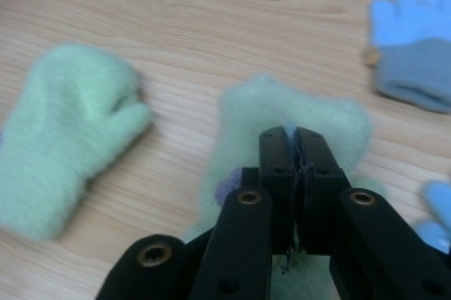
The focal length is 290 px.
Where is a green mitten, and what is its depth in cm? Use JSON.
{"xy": [80, 115], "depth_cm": 16.3}
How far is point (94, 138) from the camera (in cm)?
15.8
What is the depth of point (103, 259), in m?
0.147
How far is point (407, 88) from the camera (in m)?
0.183
